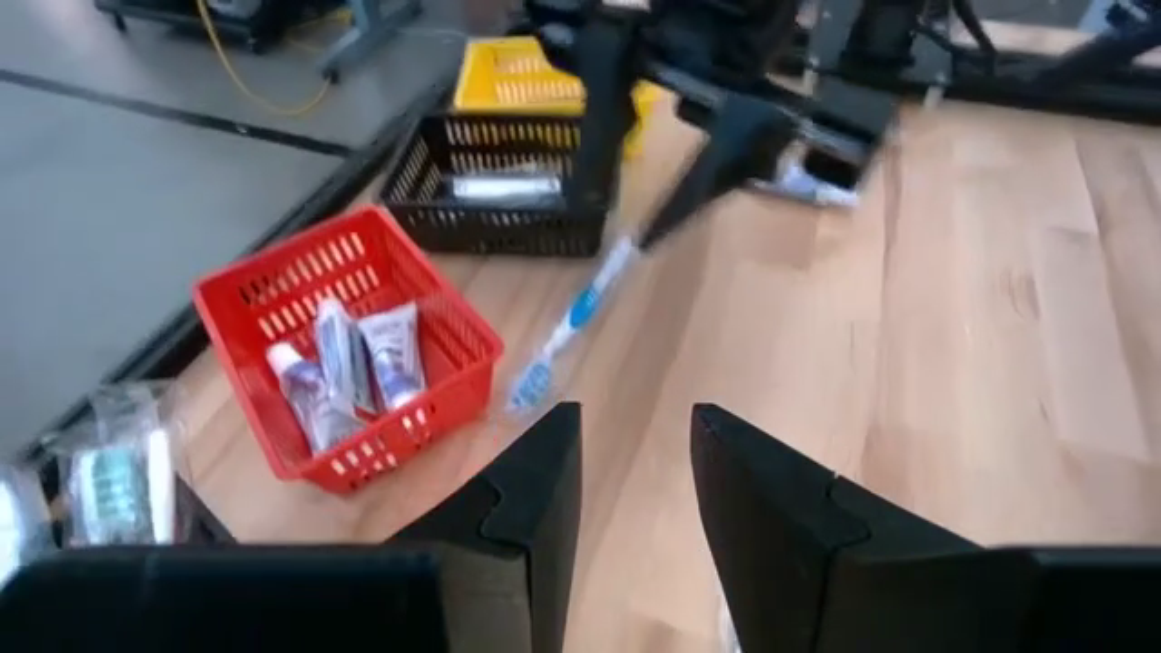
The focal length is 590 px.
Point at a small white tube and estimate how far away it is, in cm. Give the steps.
Pixel: (389, 329)
Opposite edges: (373, 365), (418, 351)
Size in pixels = sqrt((418 - 373)^2 + (365 - 351)^2) = 47 px
Physical size: about 2.6 cm
Depth = focal length * physical size / size in pixels = 590 * 2.6 / 47 = 32.6 cm
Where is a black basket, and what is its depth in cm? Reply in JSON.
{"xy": [461, 144], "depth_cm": 44.3}
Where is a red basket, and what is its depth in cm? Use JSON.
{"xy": [352, 260], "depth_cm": 36.4}
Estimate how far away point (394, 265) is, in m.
0.368
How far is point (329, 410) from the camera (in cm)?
30.6
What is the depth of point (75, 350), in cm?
147.2
